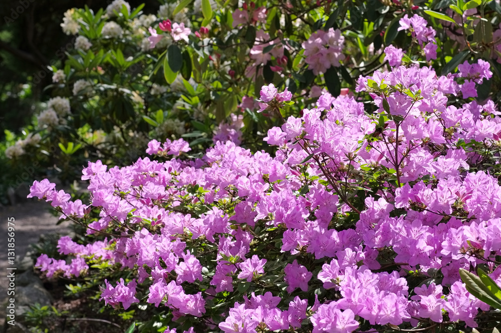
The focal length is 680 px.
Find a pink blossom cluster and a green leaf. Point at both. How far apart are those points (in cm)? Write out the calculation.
Pink blossom cluster: at (324, 50), depth ≈ 246.7 cm
Green leaf: at (440, 16), depth ≈ 217.3 cm
Gap across the image ≈ 34.4 cm
Depth gap = 246.7 − 217.3 = 29.4 cm
Straight-line distance = √(gap across the image² + depth gap²) = √(34.4² + 29.4²) = 45.3 cm
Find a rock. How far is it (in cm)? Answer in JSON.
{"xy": [31, 297], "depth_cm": 313.7}
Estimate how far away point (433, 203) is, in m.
1.816
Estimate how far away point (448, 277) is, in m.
1.809
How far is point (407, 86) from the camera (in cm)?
180.7
